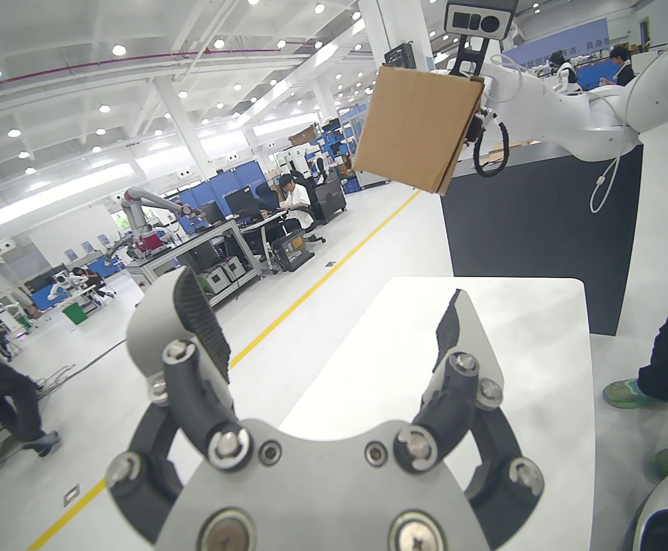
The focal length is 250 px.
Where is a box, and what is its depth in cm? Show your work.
Location: (418, 119)
Edge pixels: (367, 112), (463, 139)
Apparent size = √((463 − 367)² + (139 − 112)²) = 100 px
Real size ≈ 7.7 cm
Distance = focal length × real size ÷ apparent size = 250 × 7.7 ÷ 100 = 19.2 cm
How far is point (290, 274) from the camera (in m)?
3.232
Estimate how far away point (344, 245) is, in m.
3.413
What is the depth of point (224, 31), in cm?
463.8
